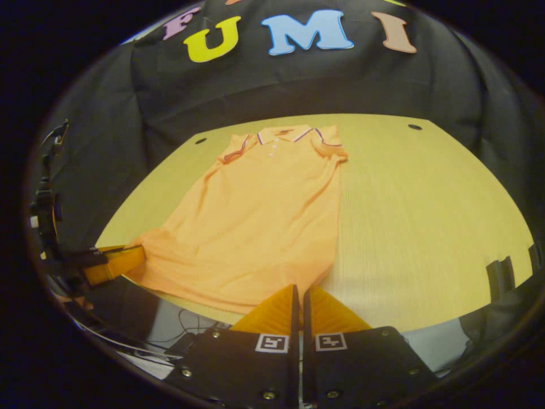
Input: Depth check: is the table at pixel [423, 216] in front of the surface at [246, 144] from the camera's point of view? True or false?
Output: True.
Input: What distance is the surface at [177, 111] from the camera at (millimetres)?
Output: About 768 millimetres from the camera.
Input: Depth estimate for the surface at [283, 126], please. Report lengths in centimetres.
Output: I'd estimate 55.2 centimetres.
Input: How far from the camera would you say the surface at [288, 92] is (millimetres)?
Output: 627 millimetres, roughly.
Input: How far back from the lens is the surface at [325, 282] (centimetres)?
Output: The camera is 19.0 centimetres from the surface at [325, 282].
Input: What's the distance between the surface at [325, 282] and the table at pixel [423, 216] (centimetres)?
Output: Best guess: 19.4 centimetres.
